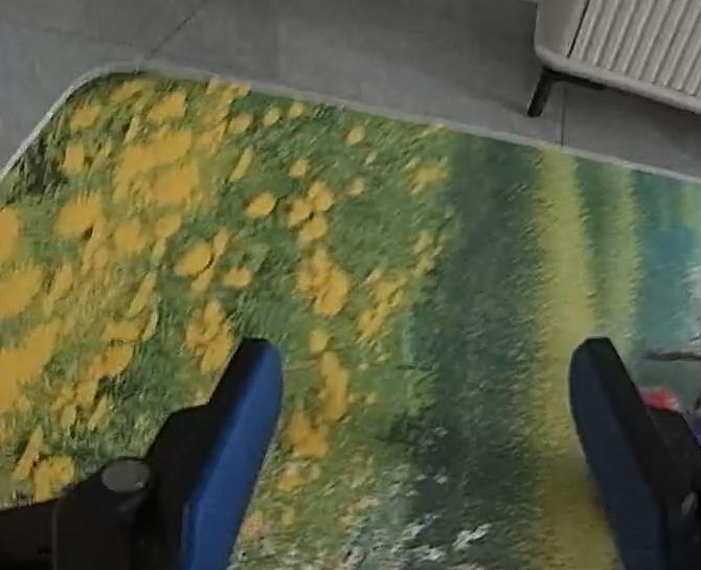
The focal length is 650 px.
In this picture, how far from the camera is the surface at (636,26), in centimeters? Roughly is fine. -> 91 cm
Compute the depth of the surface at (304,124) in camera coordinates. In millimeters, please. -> 345 mm
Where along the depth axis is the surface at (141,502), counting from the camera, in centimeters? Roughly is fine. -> 8 cm
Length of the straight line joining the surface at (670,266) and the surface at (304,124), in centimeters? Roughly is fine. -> 21 cm
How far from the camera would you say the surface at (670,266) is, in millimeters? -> 299 mm
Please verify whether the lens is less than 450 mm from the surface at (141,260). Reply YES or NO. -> YES
